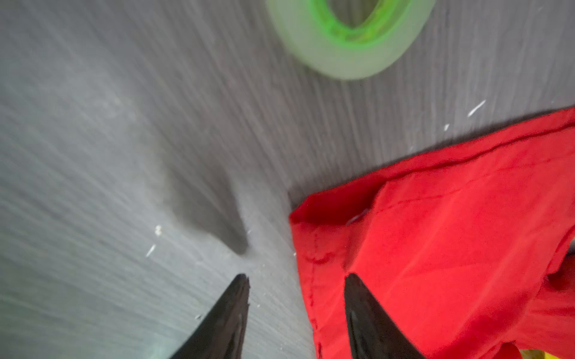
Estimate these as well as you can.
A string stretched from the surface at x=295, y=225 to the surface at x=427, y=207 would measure 8.3 cm.
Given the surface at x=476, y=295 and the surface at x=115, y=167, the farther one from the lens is the surface at x=476, y=295.
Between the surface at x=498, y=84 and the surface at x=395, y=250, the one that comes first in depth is the surface at x=498, y=84.
